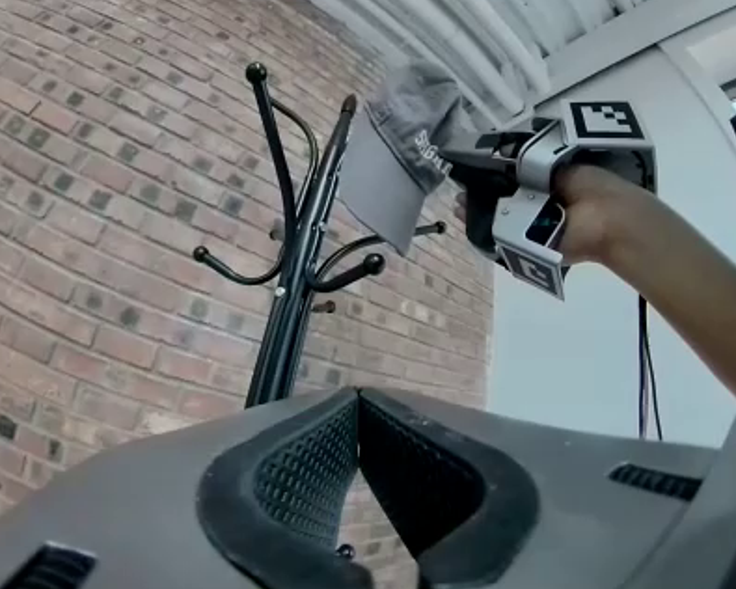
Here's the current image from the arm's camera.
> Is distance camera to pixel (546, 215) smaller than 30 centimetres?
Yes
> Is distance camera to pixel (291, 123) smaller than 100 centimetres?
Yes
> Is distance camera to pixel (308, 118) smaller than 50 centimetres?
No
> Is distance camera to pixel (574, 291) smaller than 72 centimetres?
No
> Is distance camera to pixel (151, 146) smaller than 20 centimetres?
No
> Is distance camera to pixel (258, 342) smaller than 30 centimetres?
No
